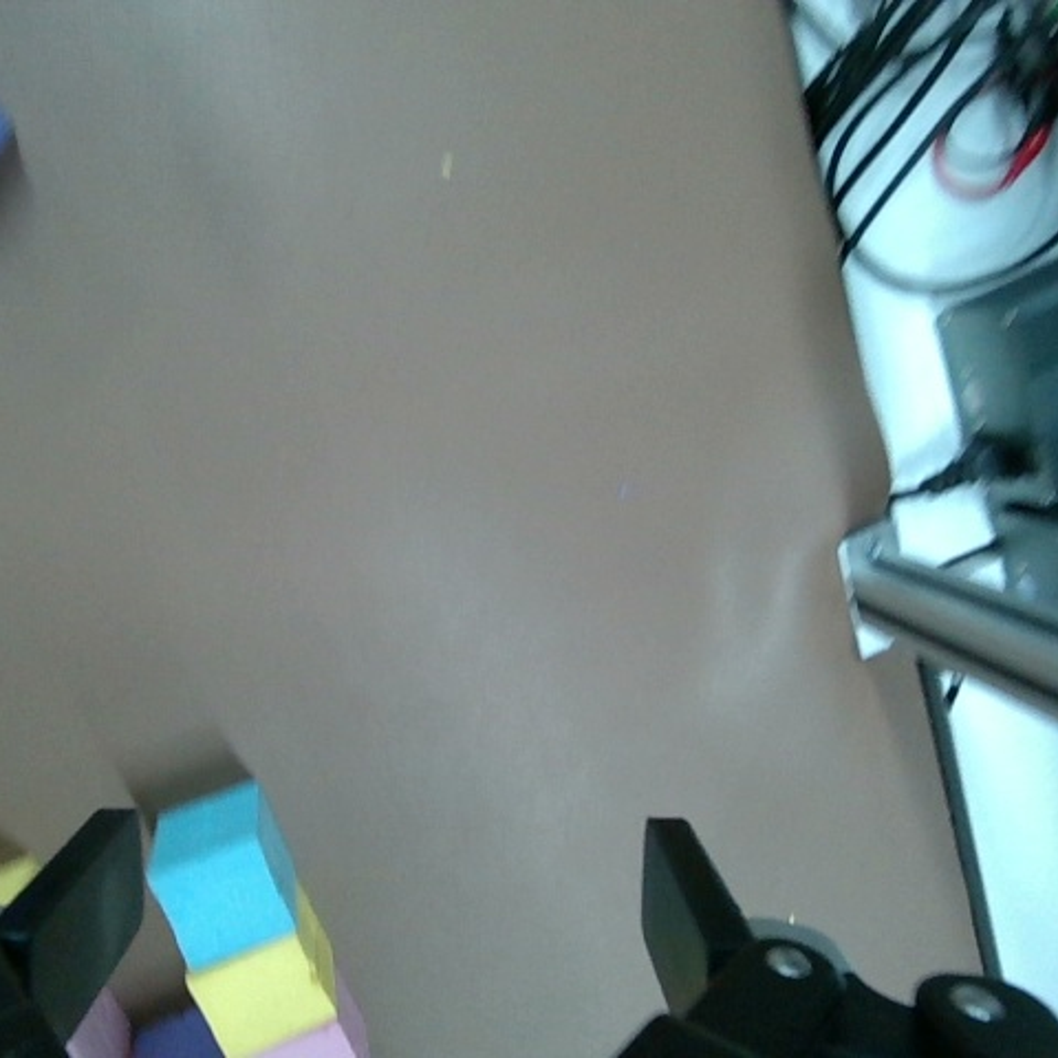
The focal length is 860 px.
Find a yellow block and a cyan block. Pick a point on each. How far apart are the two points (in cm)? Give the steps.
Yellow block: pixel (272, 992), depth ≈ 43.6 cm
Cyan block: pixel (223, 880), depth ≈ 42.2 cm
Offset across the image ≈ 6.7 cm
Depth offset = 43.6 − 42.2 = 1.4 cm
Total distance = √(offset across the image² + depth offset²) = √(6.7² + 1.4²) = 6.8 cm
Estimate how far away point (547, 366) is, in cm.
46.3
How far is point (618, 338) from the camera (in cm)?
46.6
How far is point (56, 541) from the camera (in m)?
0.433
